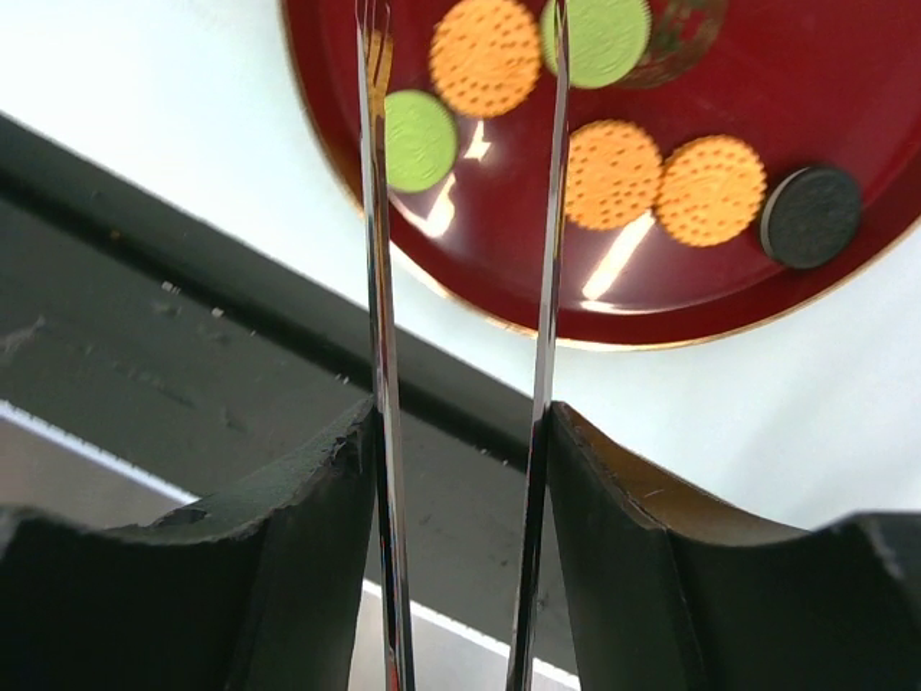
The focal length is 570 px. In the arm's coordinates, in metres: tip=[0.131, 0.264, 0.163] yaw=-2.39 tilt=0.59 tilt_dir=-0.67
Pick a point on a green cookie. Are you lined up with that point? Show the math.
Green cookie: pixel (420, 123)
Spot straight below the gripper: (492, 306)
Offset right in the picture ≈ -0.033 m
Offset up in the picture ≈ 0.083 m
Picture right, in the arm's axes = (cos(yaw), sin(yaw)) = (cos(-2.39), sin(-2.39)) = (-0.731, -0.683)
Picture up, in the arm's axes = (-sin(yaw), cos(yaw)) = (0.683, -0.731)
Move = offset right × picture right + offset up × picture up = -0.033 × (-0.731, -0.683) + 0.083 × (0.683, -0.731) = (0.081, -0.038) m
Target = tip + move = (0.131, 0.264) + (0.081, -0.038) = (0.212, 0.226) m
Distance to move = √(0.081² + (-0.038)²) = 0.089 m
Lined up (within 0.02 m)? 0.089 ≥ 0.02, so no
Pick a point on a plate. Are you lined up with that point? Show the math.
Plate: pixel (810, 79)
Spot straight below the gripper: (492, 306)
Offset right in the picture ≈ 0.137 m
Offset up in the picture ≈ 0.099 m
Picture right, in the arm's axes = (cos(yaw), sin(yaw)) = (cos(-2.39), sin(-2.39)) = (-0.731, -0.683)
Picture up, in the arm's axes = (-sin(yaw), cos(yaw)) = (0.683, -0.731)
Move = offset right × picture right + offset up × picture up = 0.137 × (-0.731, -0.683) + 0.099 × (0.683, -0.731) = (-0.033, -0.166) m
Target = tip + move = (0.131, 0.264) + (-0.033, -0.166) = (0.098, 0.098) m
Distance to move = √((-0.033)² + (-0.166)²) = 0.169 m
Lined up (within 0.02 m)? 0.169 ≥ 0.02, so no
